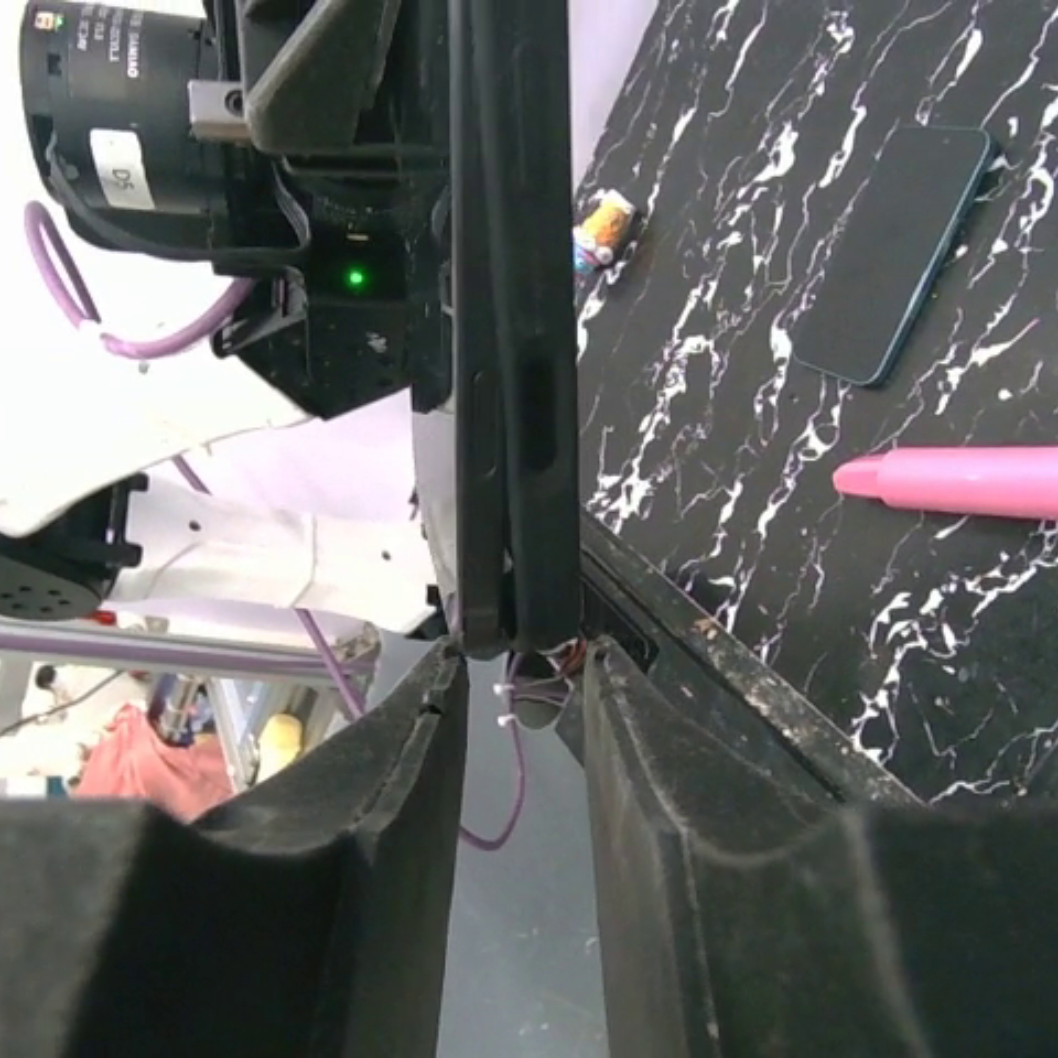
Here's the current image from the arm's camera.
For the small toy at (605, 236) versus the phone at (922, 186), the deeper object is the small toy.
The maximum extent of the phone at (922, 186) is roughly 14.9 cm.
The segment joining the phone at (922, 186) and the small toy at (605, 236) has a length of 27.0 cm.
